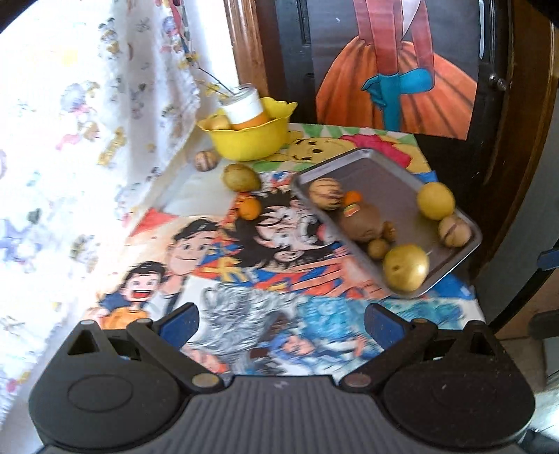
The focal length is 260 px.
Distance between the spot at pixel (81, 344) and the spot at pixel (115, 247) please
Use cm. No need to be exact.
32 cm
Check if the spot at pixel (81, 344) is closer to camera than the spot at pixel (473, 122).
Yes
distance from camera to the spot at pixel (360, 138), in cm? No need to be exact.
58 cm
